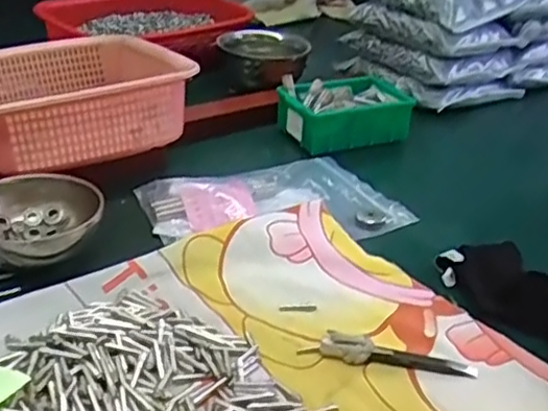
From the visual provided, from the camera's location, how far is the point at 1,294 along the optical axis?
52.2 cm

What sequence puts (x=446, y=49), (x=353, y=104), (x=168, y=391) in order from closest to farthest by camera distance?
(x=168, y=391) → (x=353, y=104) → (x=446, y=49)

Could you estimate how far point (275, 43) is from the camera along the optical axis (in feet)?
3.111

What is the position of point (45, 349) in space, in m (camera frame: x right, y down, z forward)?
(-0.148, 0.094, 0.452)

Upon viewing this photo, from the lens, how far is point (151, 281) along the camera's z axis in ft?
1.791

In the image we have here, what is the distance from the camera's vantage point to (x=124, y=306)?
0.514 m

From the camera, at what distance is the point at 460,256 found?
1.875ft

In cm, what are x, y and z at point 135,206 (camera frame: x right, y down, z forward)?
(-13.0, 0.0, 65.1)

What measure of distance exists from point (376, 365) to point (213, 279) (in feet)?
0.499

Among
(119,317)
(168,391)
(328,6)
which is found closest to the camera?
(168,391)

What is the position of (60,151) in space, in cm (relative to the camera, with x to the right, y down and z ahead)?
(-18.6, -4.7, 60.5)

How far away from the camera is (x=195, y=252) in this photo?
0.566 metres

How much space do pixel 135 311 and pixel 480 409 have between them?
0.820 feet

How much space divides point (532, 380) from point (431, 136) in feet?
1.669

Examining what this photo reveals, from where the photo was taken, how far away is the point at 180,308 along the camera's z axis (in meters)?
0.522

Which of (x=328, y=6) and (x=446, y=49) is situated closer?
(x=446, y=49)

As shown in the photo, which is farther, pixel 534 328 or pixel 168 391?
pixel 534 328

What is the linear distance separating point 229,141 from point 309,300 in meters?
0.315

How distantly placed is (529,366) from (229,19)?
71.4cm

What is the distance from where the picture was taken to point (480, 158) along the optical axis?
1.111 meters

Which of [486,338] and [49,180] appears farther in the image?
[49,180]

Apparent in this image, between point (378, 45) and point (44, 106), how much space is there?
50.8 cm

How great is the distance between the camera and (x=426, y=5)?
2.839 feet
